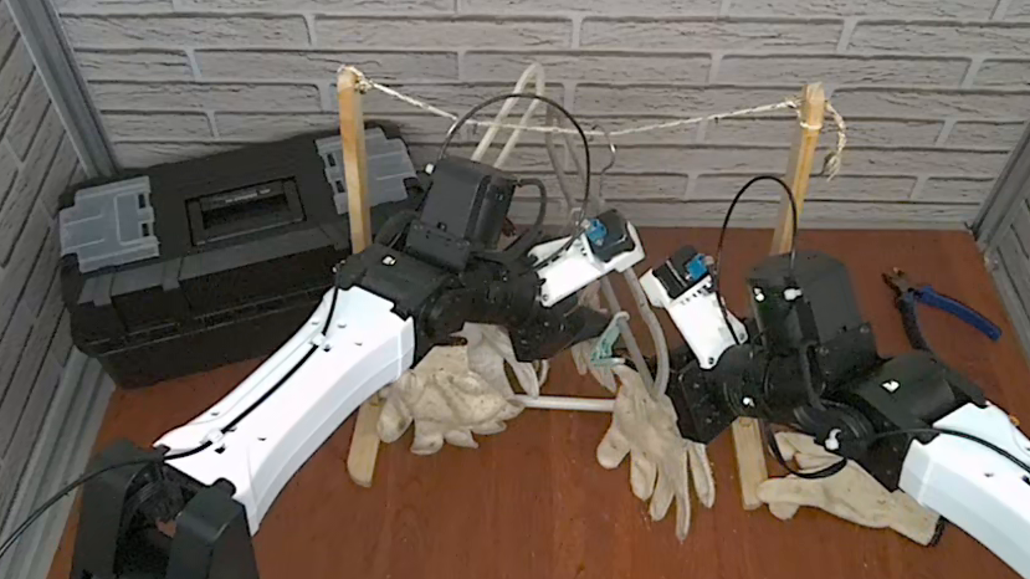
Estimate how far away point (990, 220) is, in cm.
123.4
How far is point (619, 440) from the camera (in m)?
0.921
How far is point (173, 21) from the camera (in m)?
1.036
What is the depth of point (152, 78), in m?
1.101
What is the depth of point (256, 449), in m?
0.507
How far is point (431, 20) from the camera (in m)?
1.037
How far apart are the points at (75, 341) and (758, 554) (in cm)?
76.2
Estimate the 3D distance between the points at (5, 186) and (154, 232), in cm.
17.2
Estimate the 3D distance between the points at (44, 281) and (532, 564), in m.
0.644
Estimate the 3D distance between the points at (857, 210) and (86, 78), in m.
1.019
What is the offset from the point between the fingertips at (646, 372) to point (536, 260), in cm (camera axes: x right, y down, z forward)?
-10.0, -9.7, -5.5
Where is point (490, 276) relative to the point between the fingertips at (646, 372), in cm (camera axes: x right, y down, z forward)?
-13.8, -8.2, -9.2
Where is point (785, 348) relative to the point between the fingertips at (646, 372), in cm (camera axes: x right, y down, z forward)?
7.1, -2.8, -17.8
